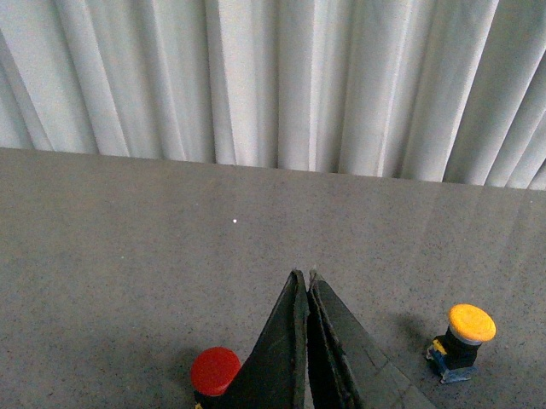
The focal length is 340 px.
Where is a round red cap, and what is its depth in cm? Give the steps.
Location: (214, 371)
Edge pixels: (198, 392), (228, 349)
Size in the image = sqrt((228 - 198)^2 + (392 - 349)^2) = 52 px
Physical size ≈ 3.8 cm
Distance from the camera = focal length * physical size / size in the image = 340 * 3.8 / 52 = 24.8 cm
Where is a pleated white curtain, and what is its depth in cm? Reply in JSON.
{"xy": [274, 77], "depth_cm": 65.2}
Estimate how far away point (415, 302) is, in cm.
40.8
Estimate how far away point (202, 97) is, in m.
0.68
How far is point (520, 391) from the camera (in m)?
0.31
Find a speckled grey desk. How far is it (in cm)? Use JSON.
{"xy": [128, 247], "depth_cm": 49.7}
